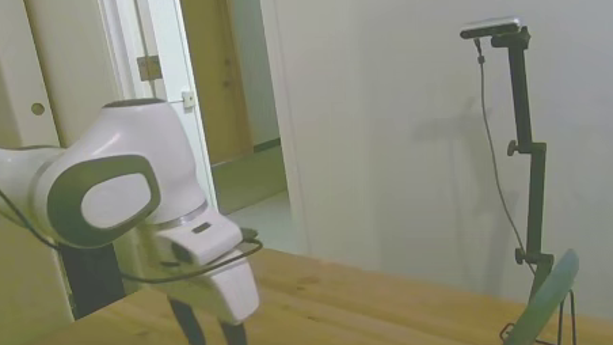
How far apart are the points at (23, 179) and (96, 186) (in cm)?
10.7
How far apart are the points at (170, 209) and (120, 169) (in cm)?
8.4
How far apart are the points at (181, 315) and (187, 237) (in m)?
0.174
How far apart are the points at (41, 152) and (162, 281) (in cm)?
21.7
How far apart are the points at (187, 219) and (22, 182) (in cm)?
17.2
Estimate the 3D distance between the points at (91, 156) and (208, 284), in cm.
19.2
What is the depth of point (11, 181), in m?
0.565
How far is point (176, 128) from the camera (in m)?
0.585
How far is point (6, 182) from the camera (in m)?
0.564
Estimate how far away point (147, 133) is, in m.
0.559
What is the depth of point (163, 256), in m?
0.603
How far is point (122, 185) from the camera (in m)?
0.525
